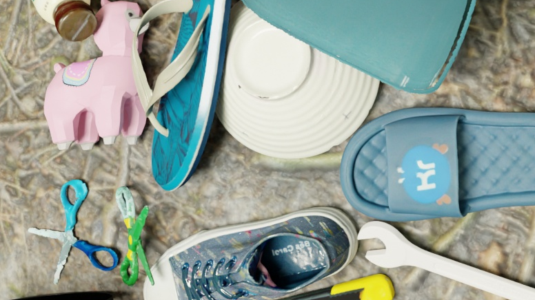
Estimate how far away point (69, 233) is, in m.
0.71
